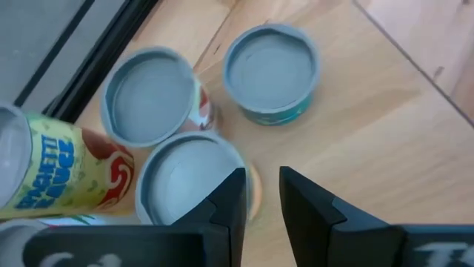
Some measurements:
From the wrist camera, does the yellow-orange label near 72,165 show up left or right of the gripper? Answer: left
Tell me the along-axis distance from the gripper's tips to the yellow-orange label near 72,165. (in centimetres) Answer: around 3.2 cm
